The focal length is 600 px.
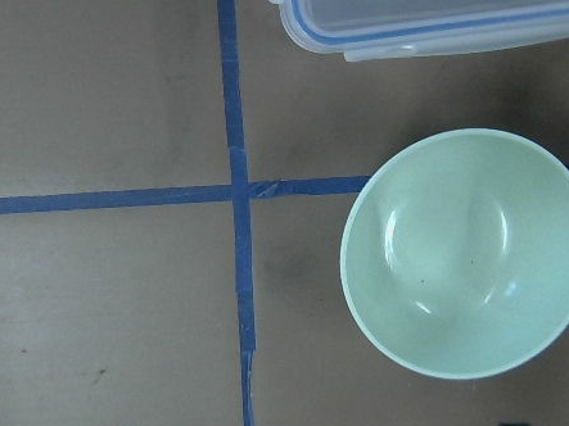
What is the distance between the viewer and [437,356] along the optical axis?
0.343m

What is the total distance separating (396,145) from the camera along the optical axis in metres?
0.366

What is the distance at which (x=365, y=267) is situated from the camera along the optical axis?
1.155 ft

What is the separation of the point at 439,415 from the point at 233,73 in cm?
25.7

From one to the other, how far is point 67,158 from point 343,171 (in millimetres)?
167

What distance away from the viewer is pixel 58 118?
1.157 ft

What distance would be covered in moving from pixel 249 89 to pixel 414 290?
0.524ft

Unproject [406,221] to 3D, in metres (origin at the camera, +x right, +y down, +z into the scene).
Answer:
(0.075, 0.005, 0.368)

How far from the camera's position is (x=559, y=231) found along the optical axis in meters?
0.335

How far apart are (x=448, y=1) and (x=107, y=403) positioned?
32.4cm

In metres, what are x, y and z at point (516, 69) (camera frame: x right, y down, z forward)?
(0.139, -0.085, 0.363)

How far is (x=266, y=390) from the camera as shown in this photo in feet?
1.268

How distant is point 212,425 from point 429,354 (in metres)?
0.150

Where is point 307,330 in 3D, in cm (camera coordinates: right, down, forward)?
(1.5, 7.5, 38.2)

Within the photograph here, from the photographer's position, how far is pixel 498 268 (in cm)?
37.1

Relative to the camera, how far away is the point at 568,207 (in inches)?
12.77

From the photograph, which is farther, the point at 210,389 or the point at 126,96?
the point at 210,389

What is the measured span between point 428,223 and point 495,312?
0.218 feet

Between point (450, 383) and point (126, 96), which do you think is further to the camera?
point (450, 383)

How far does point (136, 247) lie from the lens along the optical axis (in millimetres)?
367
